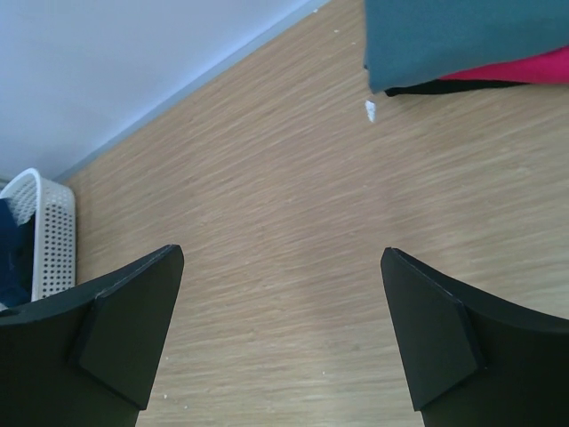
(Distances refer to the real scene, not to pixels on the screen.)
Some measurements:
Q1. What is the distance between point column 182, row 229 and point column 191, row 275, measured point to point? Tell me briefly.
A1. approx 7.8 centimetres

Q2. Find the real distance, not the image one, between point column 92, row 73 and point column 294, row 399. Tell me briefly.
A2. About 58.6 centimetres.

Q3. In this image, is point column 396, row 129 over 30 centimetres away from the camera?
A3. Yes

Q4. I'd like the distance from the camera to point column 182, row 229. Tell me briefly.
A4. Depth: 56.3 centimetres.

